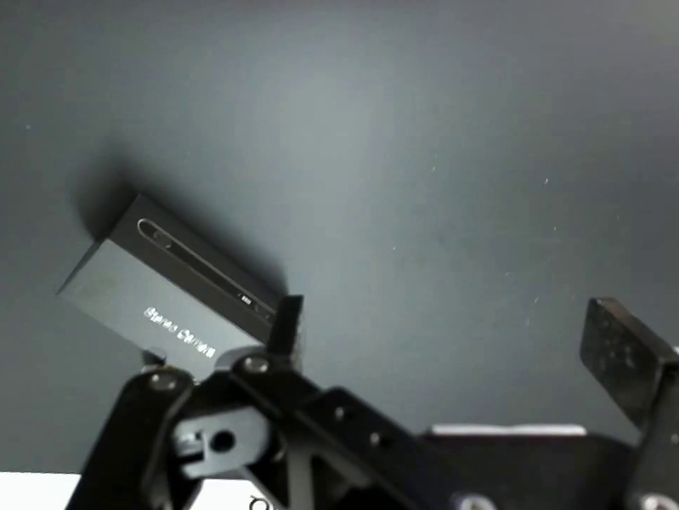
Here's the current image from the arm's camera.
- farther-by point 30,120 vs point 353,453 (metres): 0.390
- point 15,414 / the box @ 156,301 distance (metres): 0.333
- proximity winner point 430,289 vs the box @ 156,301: box @ 156,301
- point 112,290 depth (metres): 0.447
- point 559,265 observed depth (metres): 0.594
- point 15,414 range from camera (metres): 0.638
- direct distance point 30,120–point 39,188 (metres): 0.066
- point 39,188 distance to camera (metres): 0.504
